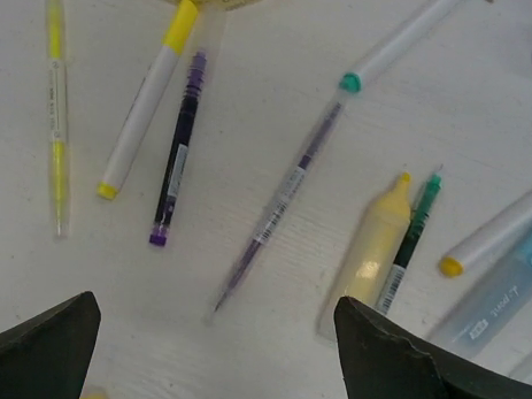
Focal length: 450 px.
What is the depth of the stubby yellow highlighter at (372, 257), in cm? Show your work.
Physical size ~ 2.4 cm
Endpoints: (349, 248), (389, 265)
Size in the image = sqrt((389 - 349)**2 + (265 - 248)**2) = 43 px
Depth = focal length * physical size / size in the image = 450 * 2.4 / 43 = 25.1 cm
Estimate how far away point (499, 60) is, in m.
0.266
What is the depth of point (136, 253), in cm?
26.0
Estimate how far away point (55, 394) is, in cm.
11.5
